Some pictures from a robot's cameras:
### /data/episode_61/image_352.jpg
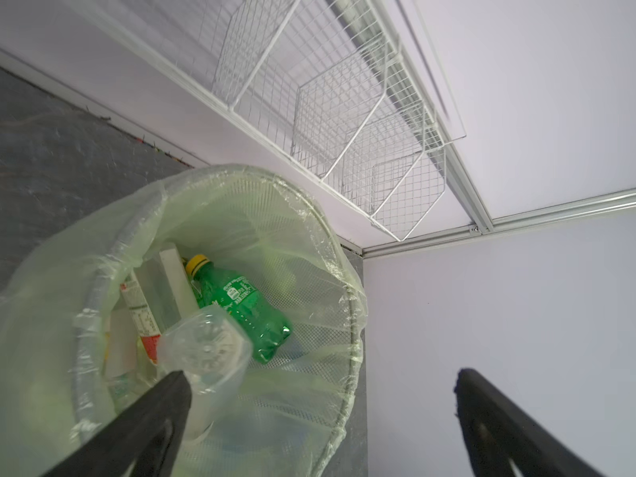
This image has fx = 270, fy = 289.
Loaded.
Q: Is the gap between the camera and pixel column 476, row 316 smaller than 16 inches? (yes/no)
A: no
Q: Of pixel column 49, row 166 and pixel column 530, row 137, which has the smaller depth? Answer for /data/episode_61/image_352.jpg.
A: pixel column 49, row 166
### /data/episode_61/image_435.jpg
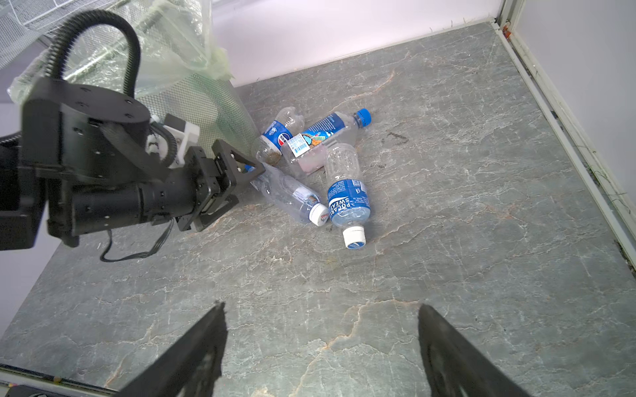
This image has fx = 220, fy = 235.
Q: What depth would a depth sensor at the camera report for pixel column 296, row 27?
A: 23.2 inches
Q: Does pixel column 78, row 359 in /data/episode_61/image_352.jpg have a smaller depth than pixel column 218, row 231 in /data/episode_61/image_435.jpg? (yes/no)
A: yes
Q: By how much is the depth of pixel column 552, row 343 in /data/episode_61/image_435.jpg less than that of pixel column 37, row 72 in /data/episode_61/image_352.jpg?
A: 4.6 inches
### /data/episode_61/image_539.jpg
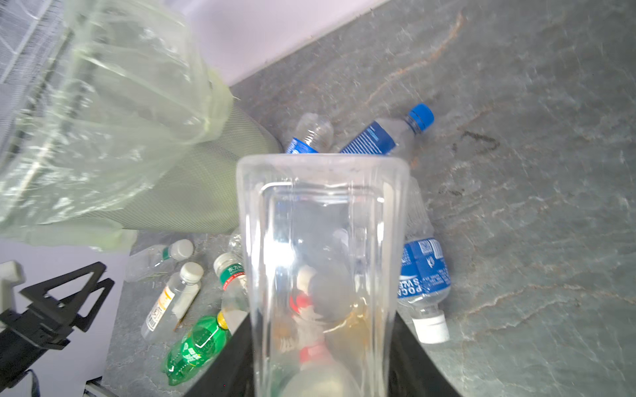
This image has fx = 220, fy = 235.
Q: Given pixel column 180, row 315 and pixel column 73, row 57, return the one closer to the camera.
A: pixel column 73, row 57
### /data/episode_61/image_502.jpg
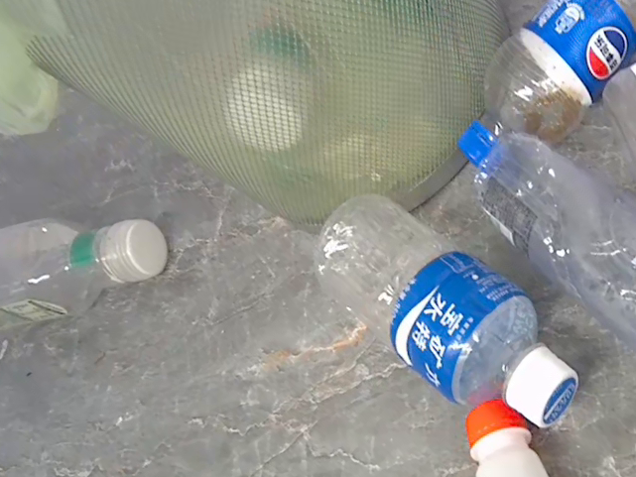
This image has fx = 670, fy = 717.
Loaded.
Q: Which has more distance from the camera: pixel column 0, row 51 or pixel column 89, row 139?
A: pixel column 89, row 139
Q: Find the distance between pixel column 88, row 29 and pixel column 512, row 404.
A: 9.1 inches
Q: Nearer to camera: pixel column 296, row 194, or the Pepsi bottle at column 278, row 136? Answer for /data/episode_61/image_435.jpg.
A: pixel column 296, row 194
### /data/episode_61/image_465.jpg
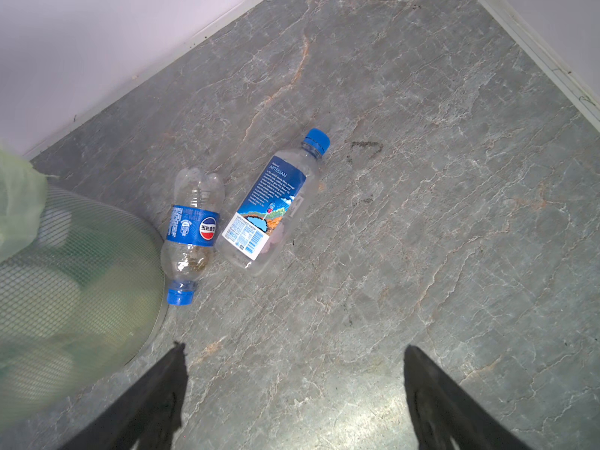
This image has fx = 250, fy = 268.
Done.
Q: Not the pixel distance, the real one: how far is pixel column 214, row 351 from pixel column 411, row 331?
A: 9.6 inches
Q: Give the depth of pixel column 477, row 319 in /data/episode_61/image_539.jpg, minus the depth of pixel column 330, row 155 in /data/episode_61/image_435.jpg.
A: -5.6 inches
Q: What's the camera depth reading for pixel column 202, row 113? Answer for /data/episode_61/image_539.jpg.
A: 9.4 inches
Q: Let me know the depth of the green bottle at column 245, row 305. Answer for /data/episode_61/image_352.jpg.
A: 13.4 inches
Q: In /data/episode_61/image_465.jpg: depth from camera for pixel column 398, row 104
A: 13.3 inches
